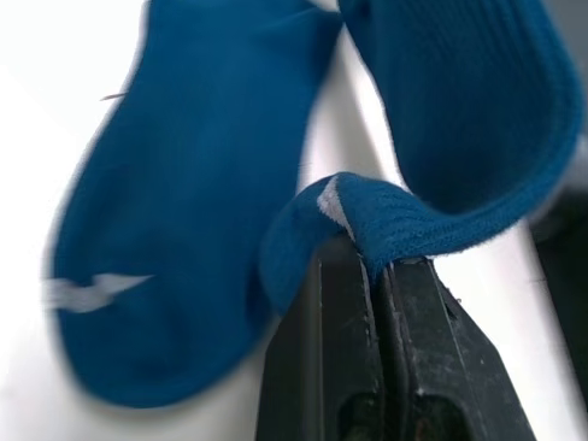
From the camera's point of view, is pixel (171, 209) more than 360 mm away? Write 1 for yes and 0 for no.
0
What depth does the camera see pixel (187, 370) at?
140 mm
From where this photo was taken, how far away is pixel (190, 354)?
141 mm
Estimate the camera's range to pixel (163, 204).
163 mm
What is the depth value of pixel (522, 318)?
159 mm
Report the depth value at pixel (35, 282).
152 mm
For the log: distance between pixel (171, 209) and pixel (163, 204)?
4 mm
